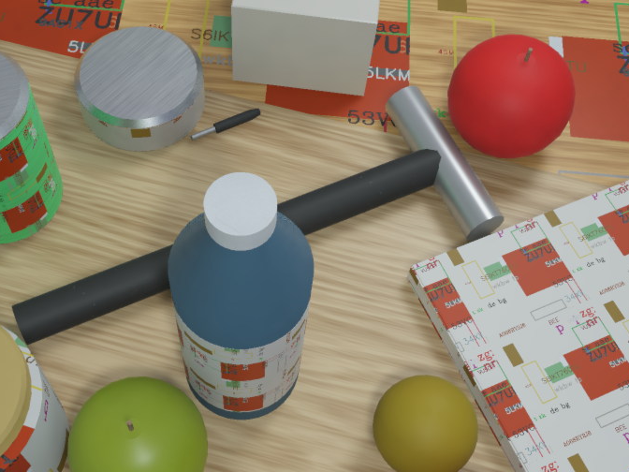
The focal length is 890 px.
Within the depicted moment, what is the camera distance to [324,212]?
55.4cm

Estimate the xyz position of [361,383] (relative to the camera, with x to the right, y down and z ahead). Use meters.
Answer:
(0.028, 0.087, 0.527)

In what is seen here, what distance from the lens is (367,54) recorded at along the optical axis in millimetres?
588

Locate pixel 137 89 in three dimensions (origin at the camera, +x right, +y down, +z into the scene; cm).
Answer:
(-11.5, -9.5, 57.4)

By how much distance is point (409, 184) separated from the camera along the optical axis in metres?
0.57

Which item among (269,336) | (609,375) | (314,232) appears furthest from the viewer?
(314,232)

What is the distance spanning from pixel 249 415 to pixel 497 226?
0.658 feet

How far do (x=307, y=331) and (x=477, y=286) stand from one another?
107mm

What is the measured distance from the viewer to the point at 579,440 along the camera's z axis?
502 mm

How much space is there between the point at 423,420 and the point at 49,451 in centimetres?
19.3

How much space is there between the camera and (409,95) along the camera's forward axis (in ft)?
1.96

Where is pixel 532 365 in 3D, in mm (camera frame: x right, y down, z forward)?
(126, 75, 521)

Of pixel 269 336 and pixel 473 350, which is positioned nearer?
pixel 269 336

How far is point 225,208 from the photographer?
1.180ft

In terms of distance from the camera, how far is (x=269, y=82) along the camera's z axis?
625mm

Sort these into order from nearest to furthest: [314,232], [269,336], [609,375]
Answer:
[269,336]
[609,375]
[314,232]

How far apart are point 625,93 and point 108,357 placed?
0.40 metres

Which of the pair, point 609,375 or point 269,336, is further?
point 609,375

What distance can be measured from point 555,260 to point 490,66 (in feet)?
0.42

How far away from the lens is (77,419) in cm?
45.3

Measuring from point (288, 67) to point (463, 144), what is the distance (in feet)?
0.43

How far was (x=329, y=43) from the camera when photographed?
582mm
